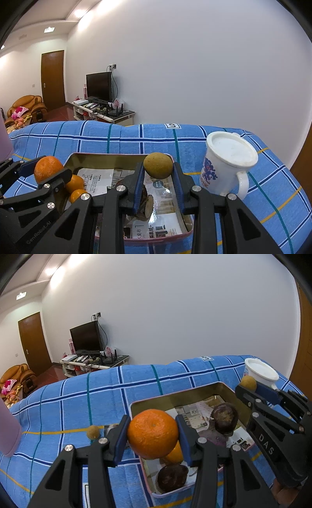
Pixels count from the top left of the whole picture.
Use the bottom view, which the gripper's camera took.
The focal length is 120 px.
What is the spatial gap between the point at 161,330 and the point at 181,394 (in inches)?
44.23

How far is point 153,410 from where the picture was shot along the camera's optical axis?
109 mm

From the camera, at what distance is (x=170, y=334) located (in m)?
1.14

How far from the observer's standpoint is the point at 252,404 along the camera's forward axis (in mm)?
90

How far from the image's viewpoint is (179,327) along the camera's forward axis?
1061 millimetres

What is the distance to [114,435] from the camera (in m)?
0.08

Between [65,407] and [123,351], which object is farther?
[123,351]

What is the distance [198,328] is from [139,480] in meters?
1.19

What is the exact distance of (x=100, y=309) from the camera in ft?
4.20

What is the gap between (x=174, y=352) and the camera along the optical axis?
1233 millimetres

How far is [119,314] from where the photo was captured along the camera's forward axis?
1237mm

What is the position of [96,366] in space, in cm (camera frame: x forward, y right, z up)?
(131.3, -67.9, 25.4)

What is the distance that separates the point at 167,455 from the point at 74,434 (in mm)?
187

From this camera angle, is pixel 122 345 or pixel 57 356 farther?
pixel 57 356

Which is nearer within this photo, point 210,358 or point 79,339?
point 210,358

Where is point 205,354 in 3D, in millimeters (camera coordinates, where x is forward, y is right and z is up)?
(1100, 532, 331)

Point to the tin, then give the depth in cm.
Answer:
(175, 396), 21.9 cm
